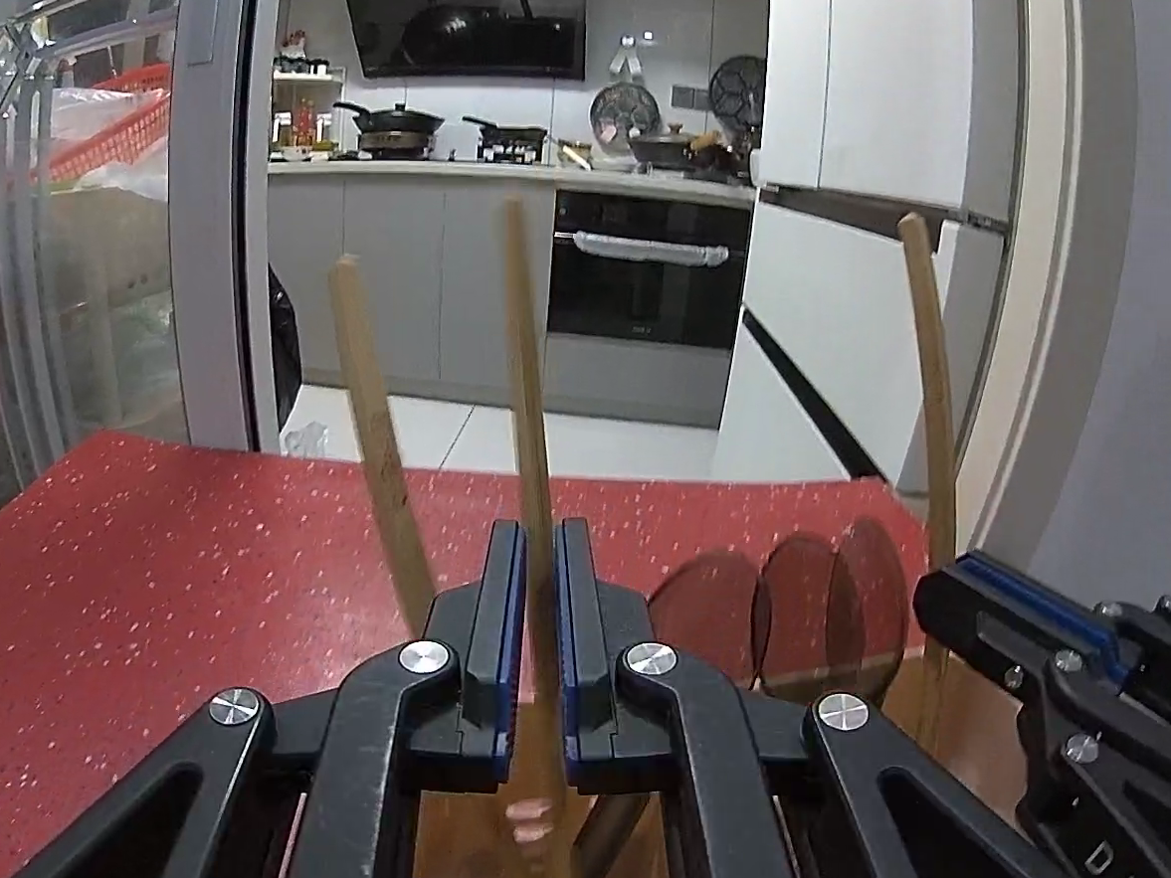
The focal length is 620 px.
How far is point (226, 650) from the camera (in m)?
0.28
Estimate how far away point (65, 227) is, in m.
0.52
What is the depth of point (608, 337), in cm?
190.7
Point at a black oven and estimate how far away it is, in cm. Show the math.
Position in the image: (638, 267)
Opposite edges: (642, 339), (655, 197)
Apparent size = sqrt((655 - 642)^2 + (339 - 197)^2) = 143 px
True size: about 43.8 cm
Distance from the camera = focal length * true size / apparent size = 620 * 43.8 / 143 = 189.9 cm
